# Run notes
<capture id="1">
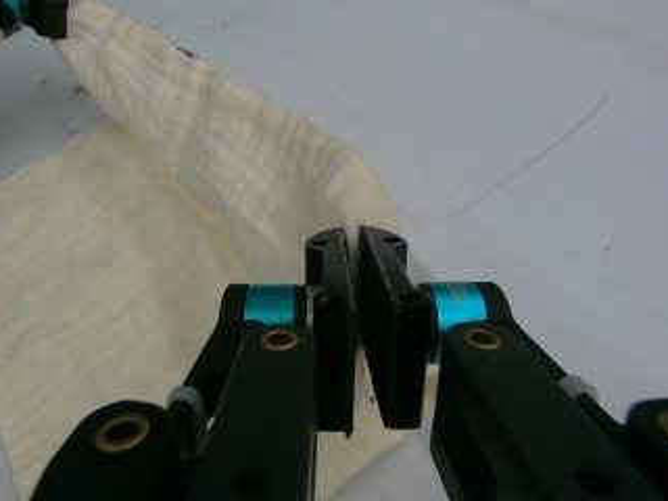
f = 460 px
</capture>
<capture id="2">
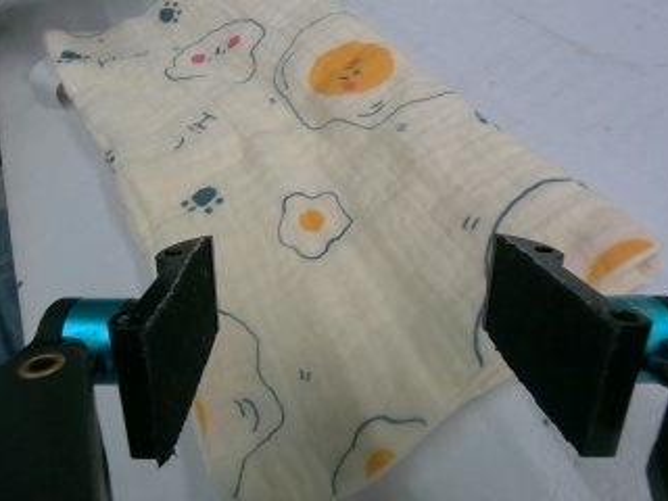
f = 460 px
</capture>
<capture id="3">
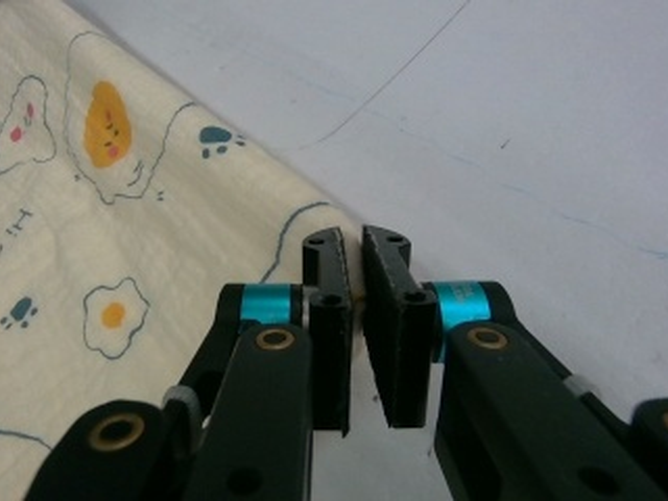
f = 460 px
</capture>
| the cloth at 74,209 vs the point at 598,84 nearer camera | point at 598,84 |
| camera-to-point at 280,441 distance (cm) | 5.0 |
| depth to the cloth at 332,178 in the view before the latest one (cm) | 18.0 |
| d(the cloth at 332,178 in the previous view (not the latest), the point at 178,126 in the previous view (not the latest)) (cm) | 8.8 |
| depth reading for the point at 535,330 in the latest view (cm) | 12.5 |
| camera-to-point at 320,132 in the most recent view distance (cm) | 17.9 |
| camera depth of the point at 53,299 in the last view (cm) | 17.7 |
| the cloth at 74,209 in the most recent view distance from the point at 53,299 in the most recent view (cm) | 4.6 |
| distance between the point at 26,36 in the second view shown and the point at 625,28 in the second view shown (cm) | 37.1 |
